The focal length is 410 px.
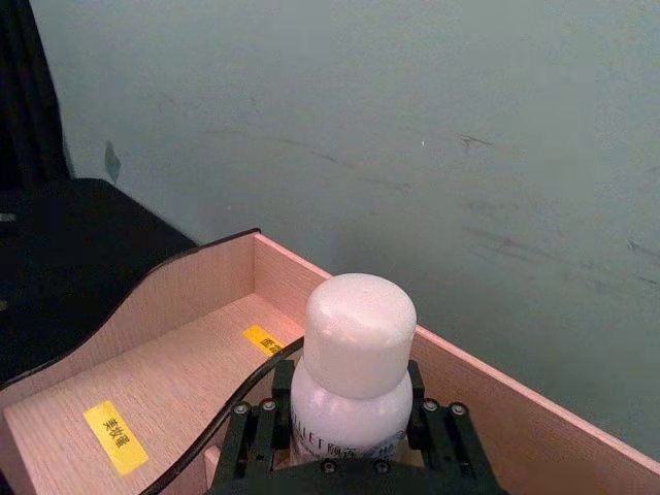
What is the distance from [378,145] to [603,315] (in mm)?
189

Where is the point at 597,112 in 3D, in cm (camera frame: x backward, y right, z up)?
(-21.4, 14.4, 7.2)

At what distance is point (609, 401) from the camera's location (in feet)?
0.84

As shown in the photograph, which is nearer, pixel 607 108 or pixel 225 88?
pixel 607 108

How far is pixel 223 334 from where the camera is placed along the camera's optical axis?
28.7 centimetres

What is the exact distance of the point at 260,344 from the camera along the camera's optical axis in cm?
28.0

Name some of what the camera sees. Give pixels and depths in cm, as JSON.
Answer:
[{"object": "facial cleanser", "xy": [354, 361], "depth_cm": 11.5}]

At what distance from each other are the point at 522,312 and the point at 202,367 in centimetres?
21.7

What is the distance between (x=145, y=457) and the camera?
0.20 m

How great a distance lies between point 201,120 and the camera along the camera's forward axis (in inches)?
18.42

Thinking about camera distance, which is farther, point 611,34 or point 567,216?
point 567,216

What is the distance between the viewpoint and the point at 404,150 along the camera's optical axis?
0.30m

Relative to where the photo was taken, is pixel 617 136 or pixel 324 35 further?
pixel 324 35

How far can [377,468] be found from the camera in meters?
0.10

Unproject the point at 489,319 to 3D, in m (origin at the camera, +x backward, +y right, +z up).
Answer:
(-0.298, 0.119, -0.053)

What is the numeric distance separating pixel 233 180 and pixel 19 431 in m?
0.31

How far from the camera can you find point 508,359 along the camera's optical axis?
0.30 metres

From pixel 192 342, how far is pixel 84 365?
6.5 cm
